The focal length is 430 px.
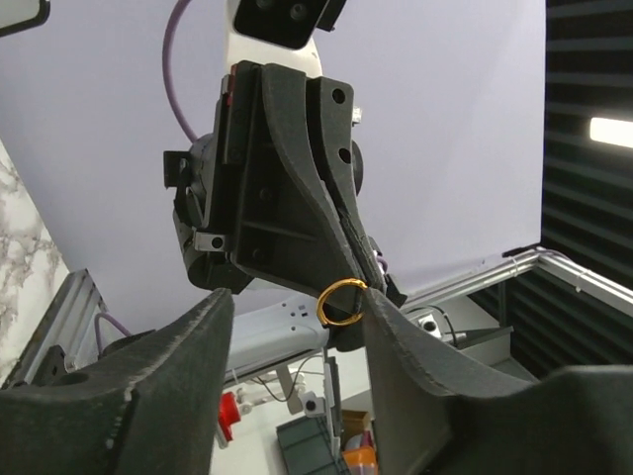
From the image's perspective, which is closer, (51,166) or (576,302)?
(51,166)

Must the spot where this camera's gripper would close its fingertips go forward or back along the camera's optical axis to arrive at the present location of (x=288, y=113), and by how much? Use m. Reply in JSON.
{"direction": "forward", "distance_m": 0.050}

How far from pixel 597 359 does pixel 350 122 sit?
3197mm

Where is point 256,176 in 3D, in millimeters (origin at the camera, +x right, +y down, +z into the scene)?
(-29, -30, 210)

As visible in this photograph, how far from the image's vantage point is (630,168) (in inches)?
85.04

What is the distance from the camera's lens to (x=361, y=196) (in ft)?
2.73

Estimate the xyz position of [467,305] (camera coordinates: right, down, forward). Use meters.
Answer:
(1.305, 0.587, 3.694)

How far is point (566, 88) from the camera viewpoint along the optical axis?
2.43 m

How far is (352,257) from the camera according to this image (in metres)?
0.17

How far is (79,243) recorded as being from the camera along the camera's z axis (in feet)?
2.37

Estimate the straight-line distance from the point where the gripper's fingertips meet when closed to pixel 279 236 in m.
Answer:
0.07

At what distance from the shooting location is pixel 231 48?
0.710 feet

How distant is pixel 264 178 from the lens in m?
0.21

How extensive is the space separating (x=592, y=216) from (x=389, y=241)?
85.06 inches

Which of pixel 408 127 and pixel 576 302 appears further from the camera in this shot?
pixel 576 302

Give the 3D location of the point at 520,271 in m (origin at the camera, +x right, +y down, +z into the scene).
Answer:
(0.474, 0.079, 0.989)

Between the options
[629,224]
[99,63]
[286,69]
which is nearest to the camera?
[286,69]

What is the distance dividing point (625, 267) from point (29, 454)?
9.591ft

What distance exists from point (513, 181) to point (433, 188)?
190 millimetres

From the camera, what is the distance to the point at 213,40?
678 millimetres

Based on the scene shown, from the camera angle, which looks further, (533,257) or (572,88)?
(572,88)

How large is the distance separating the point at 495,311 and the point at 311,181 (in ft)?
12.10

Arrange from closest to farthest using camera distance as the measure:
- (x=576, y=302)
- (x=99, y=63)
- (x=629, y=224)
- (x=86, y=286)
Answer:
1. (x=99, y=63)
2. (x=86, y=286)
3. (x=629, y=224)
4. (x=576, y=302)

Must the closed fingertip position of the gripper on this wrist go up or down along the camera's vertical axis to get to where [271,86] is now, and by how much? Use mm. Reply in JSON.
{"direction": "up", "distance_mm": 90}

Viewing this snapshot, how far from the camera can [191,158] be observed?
0.31 metres

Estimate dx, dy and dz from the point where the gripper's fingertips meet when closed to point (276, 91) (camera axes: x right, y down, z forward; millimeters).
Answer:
(-11, -88, 50)

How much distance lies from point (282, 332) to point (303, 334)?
0.03 m
